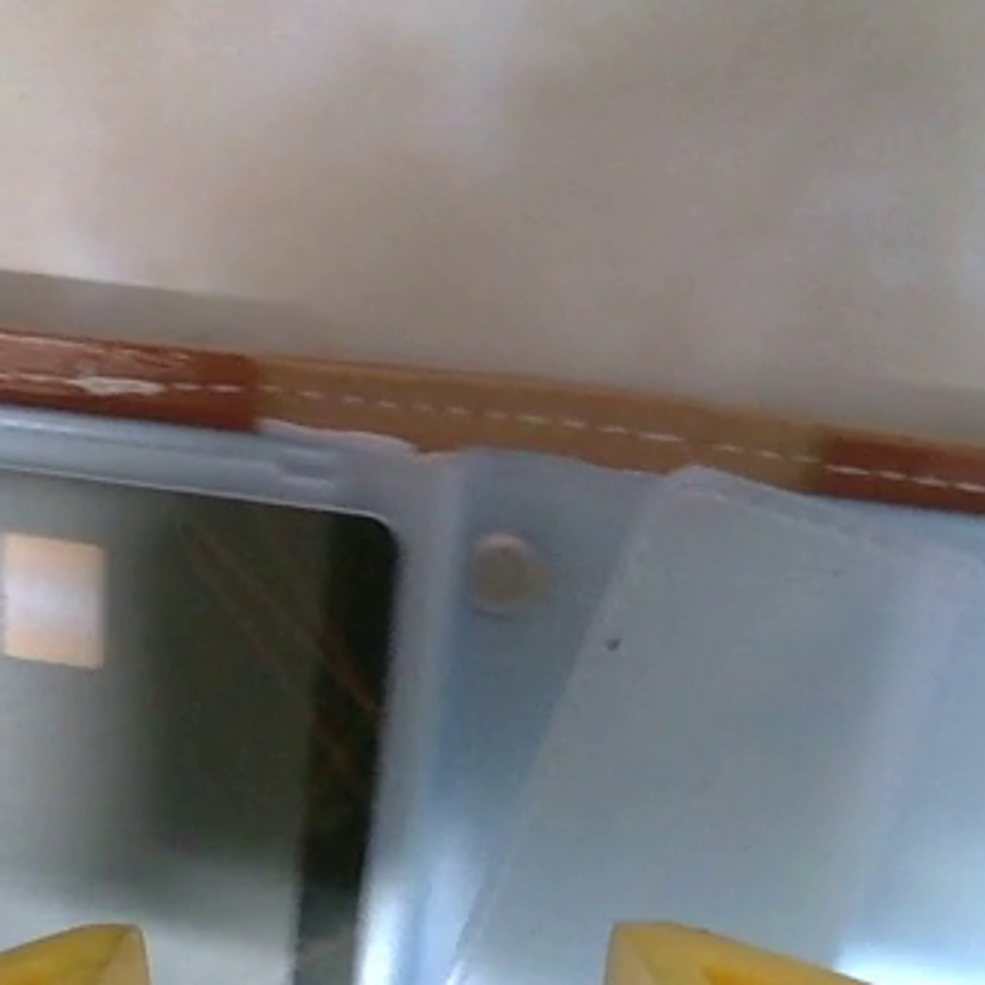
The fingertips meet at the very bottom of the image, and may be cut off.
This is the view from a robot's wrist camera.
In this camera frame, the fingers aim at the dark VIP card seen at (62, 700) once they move up.
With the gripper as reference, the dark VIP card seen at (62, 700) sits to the left.
